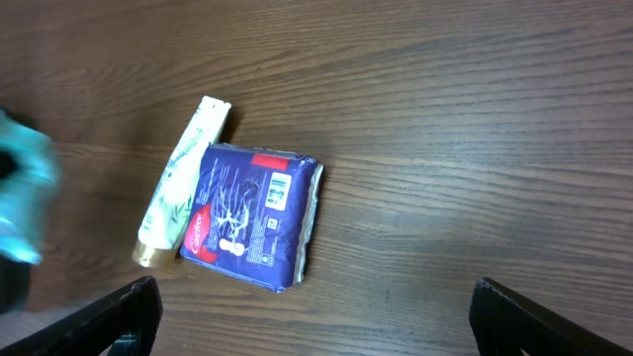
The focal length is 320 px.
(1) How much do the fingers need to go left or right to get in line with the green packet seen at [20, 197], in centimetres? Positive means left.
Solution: +23.6
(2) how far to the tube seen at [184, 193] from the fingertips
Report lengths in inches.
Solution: 12.4
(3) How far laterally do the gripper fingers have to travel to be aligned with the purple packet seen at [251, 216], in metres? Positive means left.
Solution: +0.060
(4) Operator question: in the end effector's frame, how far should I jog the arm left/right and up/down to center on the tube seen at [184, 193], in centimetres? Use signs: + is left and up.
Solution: (+15.2, -10.1)
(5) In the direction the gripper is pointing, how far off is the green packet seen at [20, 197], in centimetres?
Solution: 15.1
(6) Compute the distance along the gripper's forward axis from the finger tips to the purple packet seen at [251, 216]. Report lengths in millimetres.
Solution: 188
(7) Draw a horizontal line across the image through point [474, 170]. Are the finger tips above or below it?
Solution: below
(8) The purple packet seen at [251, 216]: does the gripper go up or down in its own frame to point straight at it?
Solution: down
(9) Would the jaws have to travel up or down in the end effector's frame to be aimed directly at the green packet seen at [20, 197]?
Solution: down
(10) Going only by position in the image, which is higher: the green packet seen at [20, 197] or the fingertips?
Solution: the green packet seen at [20, 197]
